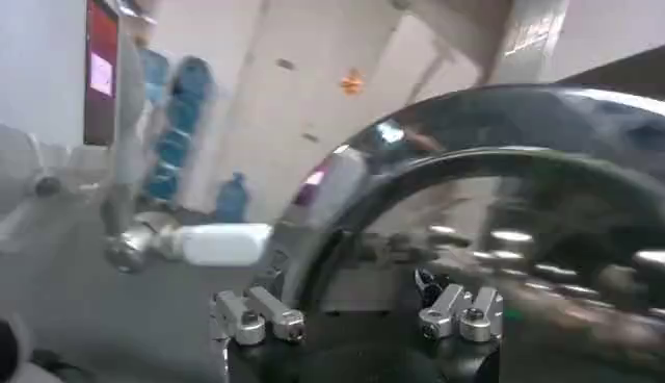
How far away from the viewer does the spot at (596, 79) sit? Answer in cm. Roughly is fine. Say it as you would aloud. Fifty-six centimetres
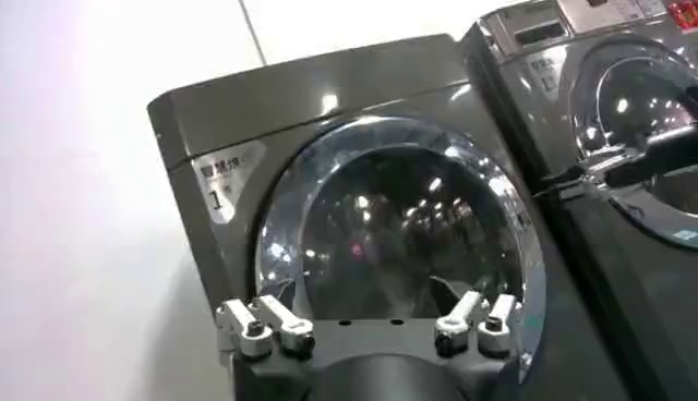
How far away from the viewer does the spot at (51, 187) sit? Answer in cm. Roughly is fine. Say it as you would aloud. One hundred eighteen centimetres
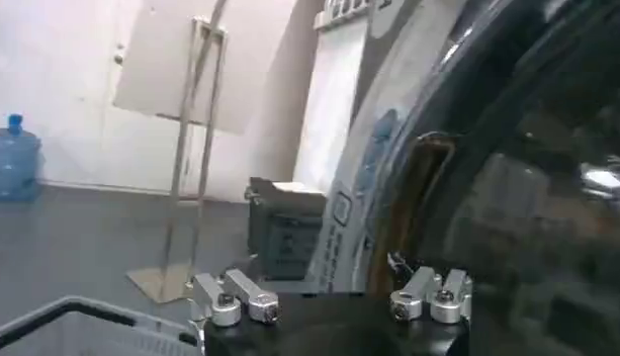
How far away from the viewer does the spot at (333, 31) sit? Answer in cm. Roughly is fine. Say it as you would aloud. One hundred eighty-five centimetres
